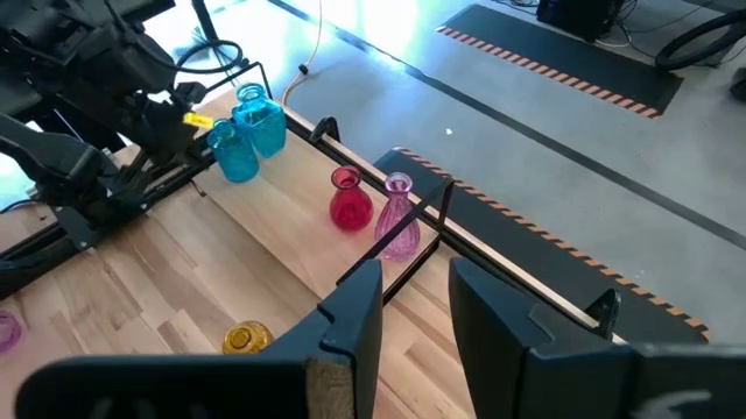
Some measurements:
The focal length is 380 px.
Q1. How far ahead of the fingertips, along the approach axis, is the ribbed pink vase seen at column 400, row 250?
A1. About 0.401 meters.

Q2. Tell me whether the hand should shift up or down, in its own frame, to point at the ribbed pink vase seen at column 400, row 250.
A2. Down.

